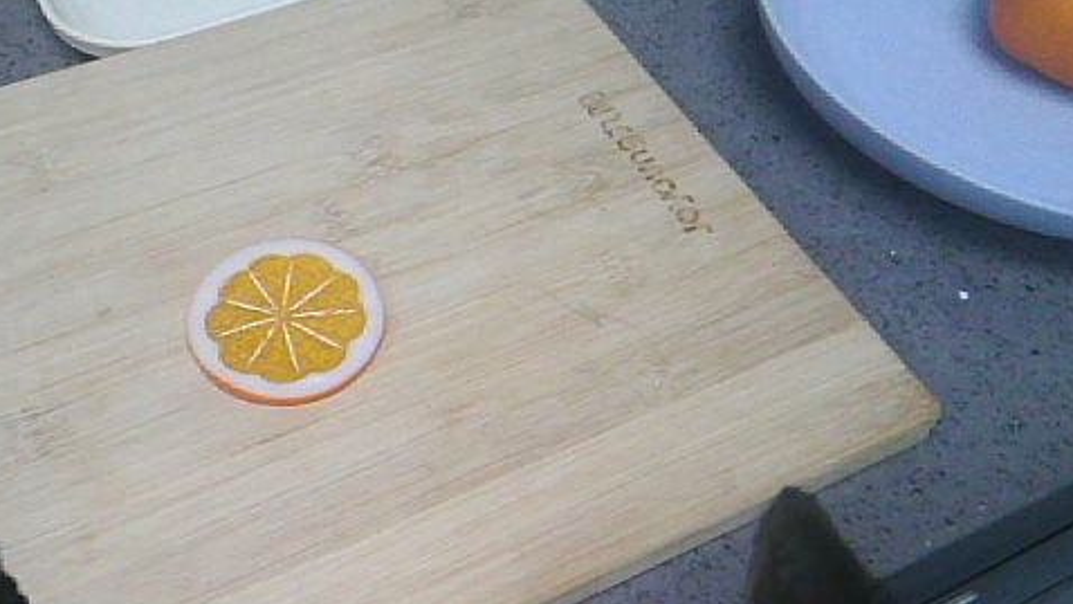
[INFO] the orange at <286, 317> distance from viewpoint (millimeters): 319
[INFO] breadth of the orange at <286, 317> (millimeters): 55
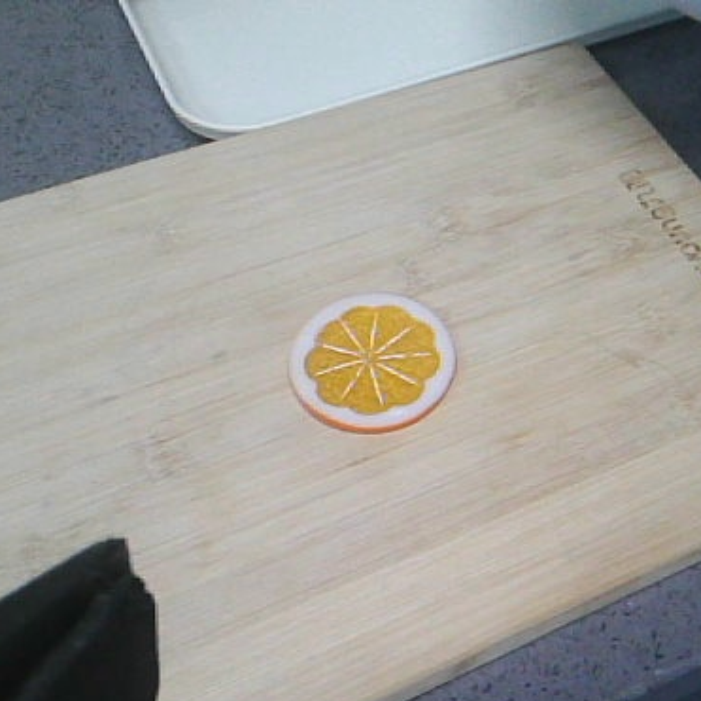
[INFO] the white tray distance from viewpoint (millimeters): 430
[INFO] breadth of the thin orange slice (millimeters): 56
